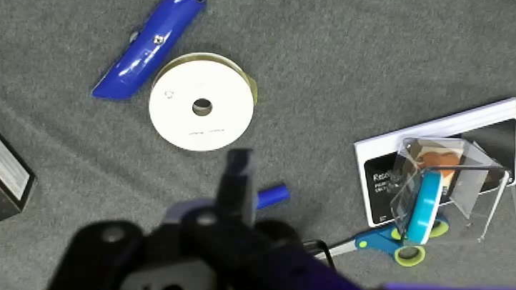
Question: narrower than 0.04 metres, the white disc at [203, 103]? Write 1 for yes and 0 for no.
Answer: 0

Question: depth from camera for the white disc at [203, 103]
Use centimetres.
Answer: 52.3 centimetres or so.

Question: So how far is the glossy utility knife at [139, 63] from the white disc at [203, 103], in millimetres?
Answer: Looks like 72 millimetres.

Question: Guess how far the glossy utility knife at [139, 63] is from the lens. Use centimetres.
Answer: It's 49.1 centimetres away.

